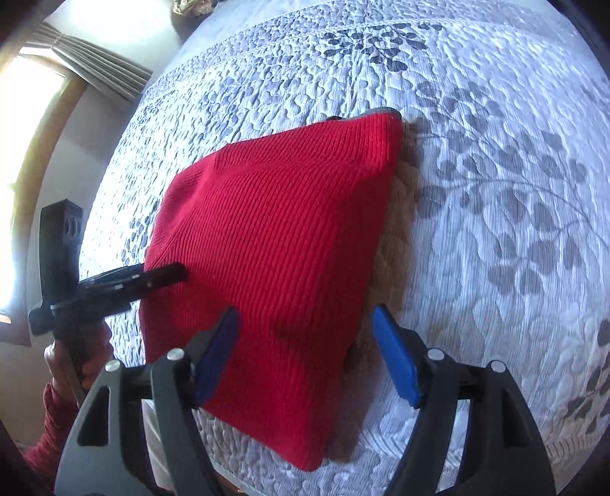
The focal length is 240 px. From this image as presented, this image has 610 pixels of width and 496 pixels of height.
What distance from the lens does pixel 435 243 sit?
0.143 metres

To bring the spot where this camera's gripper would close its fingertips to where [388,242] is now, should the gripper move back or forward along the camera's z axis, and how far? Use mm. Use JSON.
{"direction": "forward", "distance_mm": 30}

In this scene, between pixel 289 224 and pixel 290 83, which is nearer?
pixel 289 224

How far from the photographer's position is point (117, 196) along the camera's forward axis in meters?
0.422

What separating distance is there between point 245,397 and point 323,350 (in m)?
0.078

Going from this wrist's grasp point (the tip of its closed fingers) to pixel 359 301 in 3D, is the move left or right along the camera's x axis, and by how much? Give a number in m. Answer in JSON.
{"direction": "right", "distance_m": 0.035}

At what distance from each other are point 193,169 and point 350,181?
19.7 cm

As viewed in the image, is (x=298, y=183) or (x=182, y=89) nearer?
(x=298, y=183)

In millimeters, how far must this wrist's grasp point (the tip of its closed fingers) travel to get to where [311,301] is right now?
9

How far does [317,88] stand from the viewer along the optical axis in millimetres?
232

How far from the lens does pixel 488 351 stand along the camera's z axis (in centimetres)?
10.6

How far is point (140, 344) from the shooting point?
0.302 m

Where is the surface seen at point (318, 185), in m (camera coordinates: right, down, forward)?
(0.009, -0.042, 0.147)

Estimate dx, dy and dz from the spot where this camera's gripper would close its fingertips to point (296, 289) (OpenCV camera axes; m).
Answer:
(-0.006, -0.014, 0.006)

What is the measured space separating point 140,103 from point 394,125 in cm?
88.4

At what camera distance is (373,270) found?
0.523 feet

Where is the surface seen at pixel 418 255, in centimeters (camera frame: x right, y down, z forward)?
(7.8, 0.3, 14.7)

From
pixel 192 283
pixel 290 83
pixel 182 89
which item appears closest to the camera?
pixel 192 283

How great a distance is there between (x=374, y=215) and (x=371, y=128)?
0.072 m

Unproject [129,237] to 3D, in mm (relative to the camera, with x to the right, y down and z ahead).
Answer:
(-318, -24, 337)

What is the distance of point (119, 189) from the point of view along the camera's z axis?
1.393 ft

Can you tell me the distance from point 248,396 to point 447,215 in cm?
19.8

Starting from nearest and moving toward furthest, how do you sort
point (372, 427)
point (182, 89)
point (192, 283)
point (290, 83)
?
1. point (372, 427)
2. point (192, 283)
3. point (290, 83)
4. point (182, 89)

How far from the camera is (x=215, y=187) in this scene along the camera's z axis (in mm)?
202

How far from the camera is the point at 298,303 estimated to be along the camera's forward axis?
0.439 ft

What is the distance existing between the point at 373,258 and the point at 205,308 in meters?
0.131

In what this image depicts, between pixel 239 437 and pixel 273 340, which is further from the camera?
pixel 239 437
